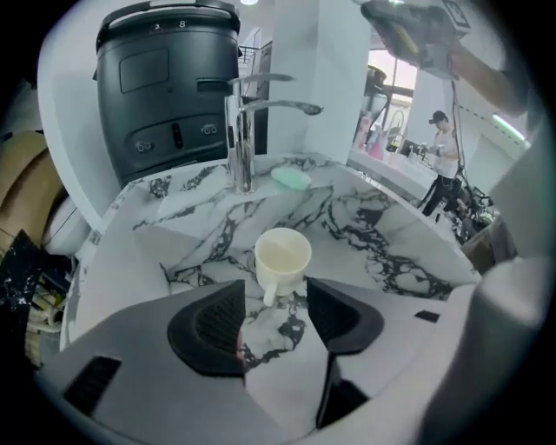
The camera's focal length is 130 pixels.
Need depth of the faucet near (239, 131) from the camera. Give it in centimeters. 16
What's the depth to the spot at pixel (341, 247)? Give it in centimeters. 30
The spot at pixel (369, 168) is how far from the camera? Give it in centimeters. 46
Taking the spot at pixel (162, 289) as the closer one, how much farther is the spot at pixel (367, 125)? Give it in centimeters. 31
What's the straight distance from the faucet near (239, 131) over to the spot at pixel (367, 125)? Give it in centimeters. 70
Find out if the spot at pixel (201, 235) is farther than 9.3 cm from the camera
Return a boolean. True
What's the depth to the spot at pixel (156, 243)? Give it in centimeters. 17
